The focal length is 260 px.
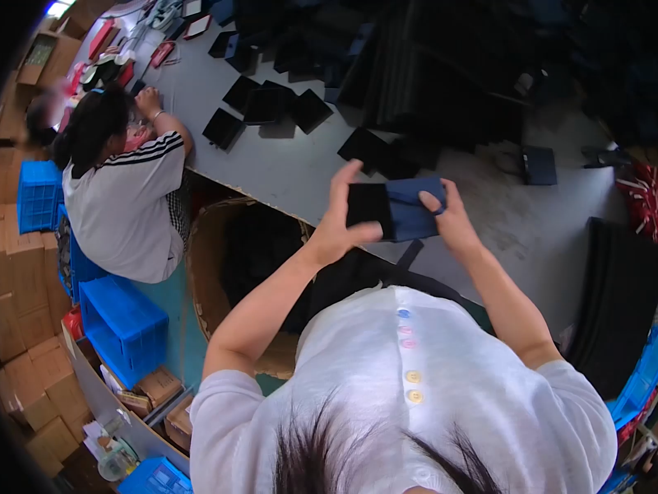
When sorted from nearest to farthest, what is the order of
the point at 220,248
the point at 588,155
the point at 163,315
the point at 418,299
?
1. the point at 418,299
2. the point at 588,155
3. the point at 220,248
4. the point at 163,315

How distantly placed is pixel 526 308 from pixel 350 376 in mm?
294

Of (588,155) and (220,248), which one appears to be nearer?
(588,155)

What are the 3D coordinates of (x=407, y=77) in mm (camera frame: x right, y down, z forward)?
(110, -256, 308)

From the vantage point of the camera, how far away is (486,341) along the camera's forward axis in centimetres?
19.0

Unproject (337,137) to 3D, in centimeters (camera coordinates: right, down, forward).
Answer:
(1.5, -24.8, 54.4)

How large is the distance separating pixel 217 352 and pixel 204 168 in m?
0.504

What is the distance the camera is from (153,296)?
1.535 meters

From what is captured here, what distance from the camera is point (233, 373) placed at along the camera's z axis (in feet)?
0.872

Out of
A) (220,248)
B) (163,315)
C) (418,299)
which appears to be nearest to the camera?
(418,299)

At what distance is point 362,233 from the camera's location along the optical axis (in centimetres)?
31.0

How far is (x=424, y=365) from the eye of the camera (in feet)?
0.642

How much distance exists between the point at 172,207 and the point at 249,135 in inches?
17.28

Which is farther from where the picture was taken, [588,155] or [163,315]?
[163,315]

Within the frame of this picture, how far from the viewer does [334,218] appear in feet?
1.103

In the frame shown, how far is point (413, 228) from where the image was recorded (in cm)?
35.5

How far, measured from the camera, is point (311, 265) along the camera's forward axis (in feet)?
1.124

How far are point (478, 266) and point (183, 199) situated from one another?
0.959 metres

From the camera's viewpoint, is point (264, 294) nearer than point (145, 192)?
Yes

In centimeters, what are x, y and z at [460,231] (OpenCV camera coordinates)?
(18.1, -2.2, 32.1)

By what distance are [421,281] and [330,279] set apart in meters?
0.197

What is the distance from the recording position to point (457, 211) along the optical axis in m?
0.332

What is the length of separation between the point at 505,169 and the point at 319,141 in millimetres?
441
